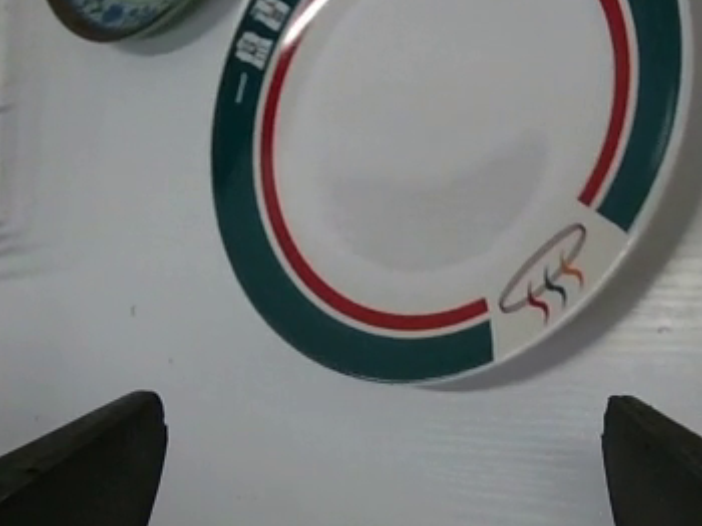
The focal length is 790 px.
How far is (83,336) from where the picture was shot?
37.7cm

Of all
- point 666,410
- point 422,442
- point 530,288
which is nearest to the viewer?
point 666,410

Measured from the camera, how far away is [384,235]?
277 mm

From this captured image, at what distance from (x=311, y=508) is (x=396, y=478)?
0.130ft

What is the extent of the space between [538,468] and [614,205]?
0.268 feet

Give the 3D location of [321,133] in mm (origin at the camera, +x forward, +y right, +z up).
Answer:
(299, -10, 48)

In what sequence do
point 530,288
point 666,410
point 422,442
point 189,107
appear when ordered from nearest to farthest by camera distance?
point 666,410
point 530,288
point 422,442
point 189,107

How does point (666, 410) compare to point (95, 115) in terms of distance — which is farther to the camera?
point (95, 115)

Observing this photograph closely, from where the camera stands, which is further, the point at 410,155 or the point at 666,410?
the point at 410,155

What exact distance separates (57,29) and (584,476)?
1.118ft

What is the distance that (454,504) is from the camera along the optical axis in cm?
24.8

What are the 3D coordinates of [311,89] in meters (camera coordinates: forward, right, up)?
(0.304, -0.014, 0.065)

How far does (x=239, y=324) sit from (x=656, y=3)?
189mm

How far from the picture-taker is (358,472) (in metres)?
0.273

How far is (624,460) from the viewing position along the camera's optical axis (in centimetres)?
13.2

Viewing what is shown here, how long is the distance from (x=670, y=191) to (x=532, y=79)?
2.30 inches

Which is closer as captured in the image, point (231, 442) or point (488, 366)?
point (488, 366)

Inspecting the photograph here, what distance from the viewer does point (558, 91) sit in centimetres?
24.2

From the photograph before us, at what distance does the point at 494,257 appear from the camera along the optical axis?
248 mm

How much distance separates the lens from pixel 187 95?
34.9cm

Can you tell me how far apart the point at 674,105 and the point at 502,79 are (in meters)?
0.064

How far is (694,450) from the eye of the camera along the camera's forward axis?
0.107 metres

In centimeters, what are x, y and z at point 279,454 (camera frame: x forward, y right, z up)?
(29.5, -2.7, -7.2)
